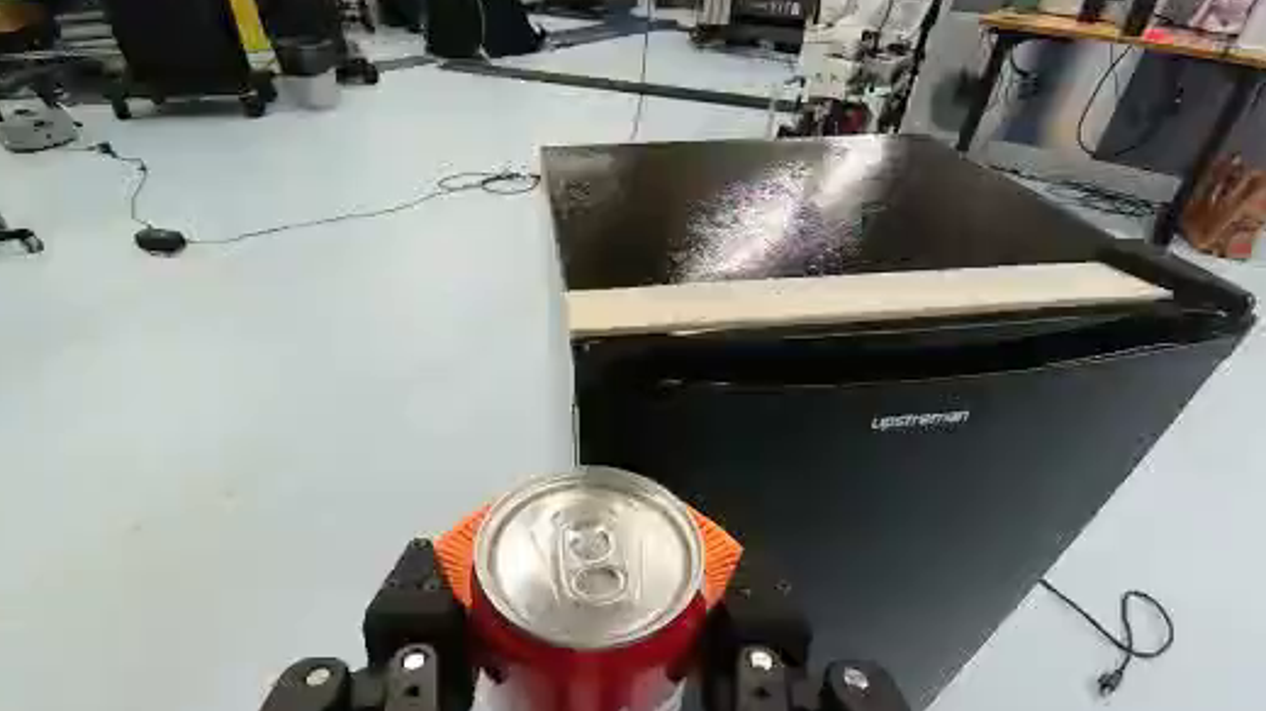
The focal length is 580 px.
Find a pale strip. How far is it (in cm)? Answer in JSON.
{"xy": [863, 295], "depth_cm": 40.5}
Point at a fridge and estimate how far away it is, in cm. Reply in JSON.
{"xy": [887, 517], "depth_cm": 47.1}
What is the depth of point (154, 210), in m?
2.59
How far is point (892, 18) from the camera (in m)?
2.69
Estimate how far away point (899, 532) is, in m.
0.49
